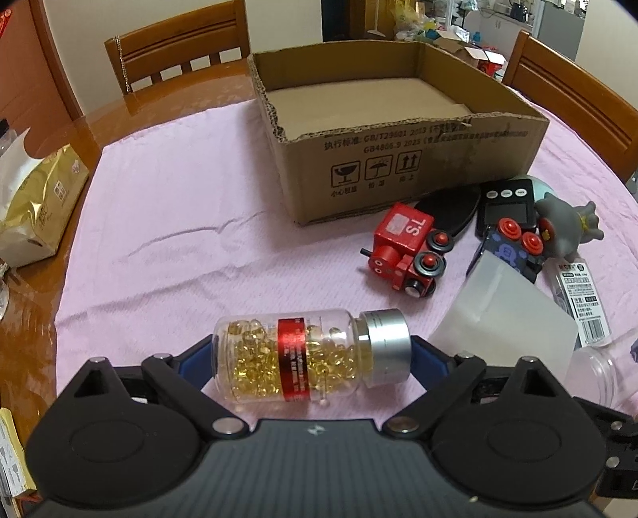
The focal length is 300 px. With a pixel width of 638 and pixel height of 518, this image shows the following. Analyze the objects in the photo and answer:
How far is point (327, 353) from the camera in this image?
0.121m

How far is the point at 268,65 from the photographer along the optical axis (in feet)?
1.004

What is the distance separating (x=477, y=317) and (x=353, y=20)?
13.490 feet

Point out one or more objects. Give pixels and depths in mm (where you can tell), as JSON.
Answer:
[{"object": "red toy train", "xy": [407, 251], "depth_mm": 171}, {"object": "open cardboard box", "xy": [399, 159], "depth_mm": 186}, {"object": "gold foil bag", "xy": [36, 199]}, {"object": "black timer", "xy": [507, 207], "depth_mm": 200}]

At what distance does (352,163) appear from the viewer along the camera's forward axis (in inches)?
7.06

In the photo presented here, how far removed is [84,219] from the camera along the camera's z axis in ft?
0.785

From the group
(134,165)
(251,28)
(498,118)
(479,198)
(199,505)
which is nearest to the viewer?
(199,505)

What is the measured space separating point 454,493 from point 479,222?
8.53 inches

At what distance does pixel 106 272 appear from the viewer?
201 mm

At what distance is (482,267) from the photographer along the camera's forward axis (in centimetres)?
14.6

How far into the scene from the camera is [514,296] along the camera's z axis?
5.36 inches

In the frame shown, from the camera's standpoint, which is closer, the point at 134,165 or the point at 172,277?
the point at 172,277

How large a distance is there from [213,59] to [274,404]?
0.836 meters

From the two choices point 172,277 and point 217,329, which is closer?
point 217,329

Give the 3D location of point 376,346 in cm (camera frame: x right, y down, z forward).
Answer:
(2.6, 3.4, 12.3)

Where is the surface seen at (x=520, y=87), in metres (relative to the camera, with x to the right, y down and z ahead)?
(0.465, -0.409, 0.458)

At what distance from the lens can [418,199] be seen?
225 millimetres

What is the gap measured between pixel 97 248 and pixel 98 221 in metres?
0.040
